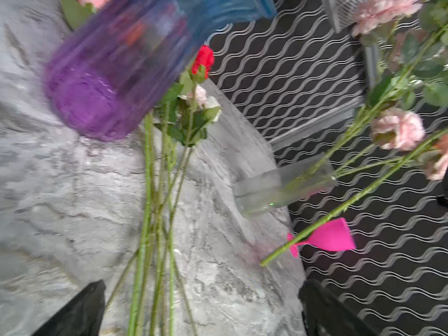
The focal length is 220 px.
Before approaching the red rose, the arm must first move 0 cm to the right and 9 cm up.
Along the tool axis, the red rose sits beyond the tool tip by 34 cm.
